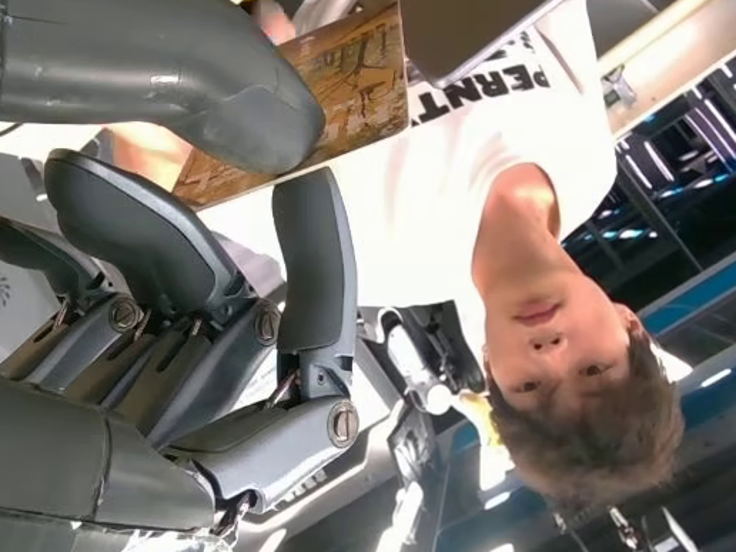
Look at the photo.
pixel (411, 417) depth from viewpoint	508 centimetres
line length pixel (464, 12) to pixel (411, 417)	505 centimetres
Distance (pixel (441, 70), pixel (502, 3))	3 centimetres
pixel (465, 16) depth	20 centimetres
